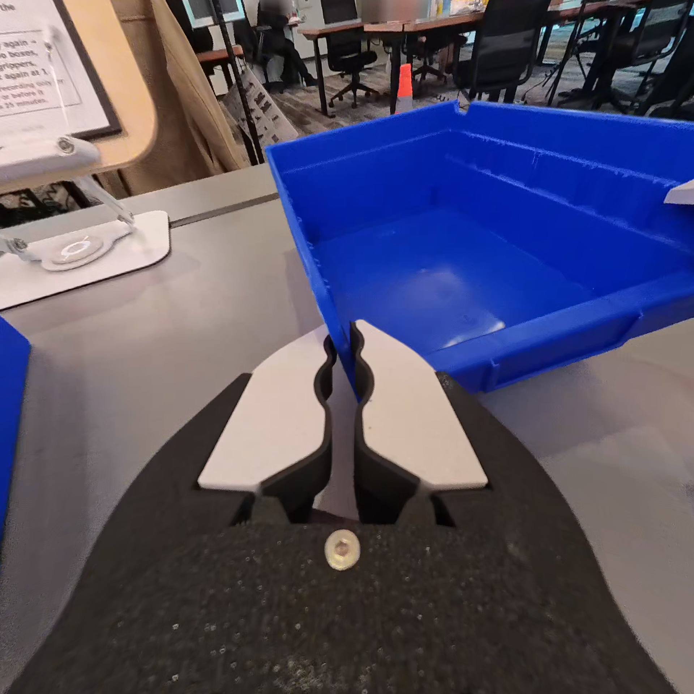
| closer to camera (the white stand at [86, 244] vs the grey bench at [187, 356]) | the grey bench |
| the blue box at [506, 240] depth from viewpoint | 0.28 m |
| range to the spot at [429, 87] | 3.98 m |
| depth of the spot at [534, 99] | 3.13 m |
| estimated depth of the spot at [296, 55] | 4.52 m |
